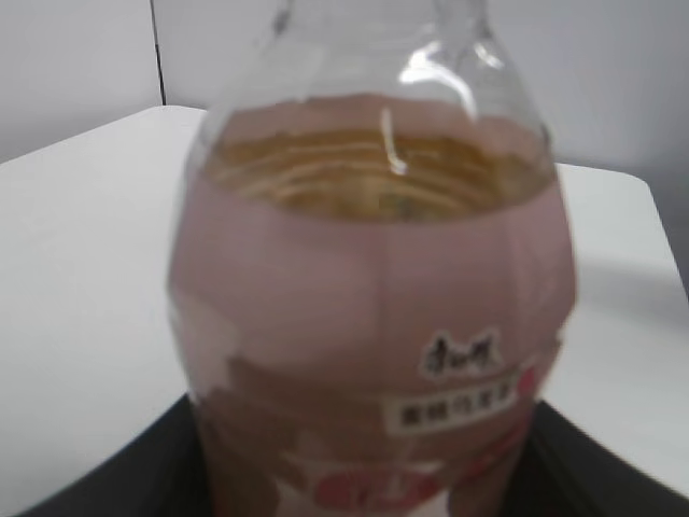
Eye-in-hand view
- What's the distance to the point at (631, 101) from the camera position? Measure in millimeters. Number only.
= 451
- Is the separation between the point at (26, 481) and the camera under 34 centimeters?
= Yep
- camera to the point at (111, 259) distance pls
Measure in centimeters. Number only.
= 34
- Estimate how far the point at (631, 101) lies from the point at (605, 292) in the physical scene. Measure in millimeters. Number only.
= 212
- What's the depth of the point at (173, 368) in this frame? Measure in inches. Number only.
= 10
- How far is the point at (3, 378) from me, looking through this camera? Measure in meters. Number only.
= 0.25
